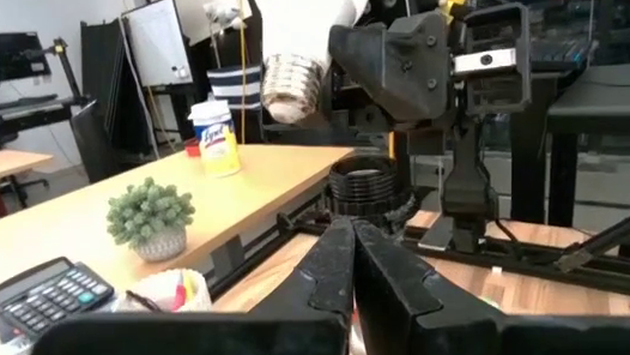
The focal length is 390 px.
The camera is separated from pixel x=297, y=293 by 6.4 centimetres.
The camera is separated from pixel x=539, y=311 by 55.3 centimetres.
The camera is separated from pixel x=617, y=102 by 80.4 centimetres.
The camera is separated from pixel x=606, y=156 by 277.5 centimetres.
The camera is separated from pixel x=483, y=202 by 62.0 centimetres.
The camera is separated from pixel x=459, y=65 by 21.6 centimetres.
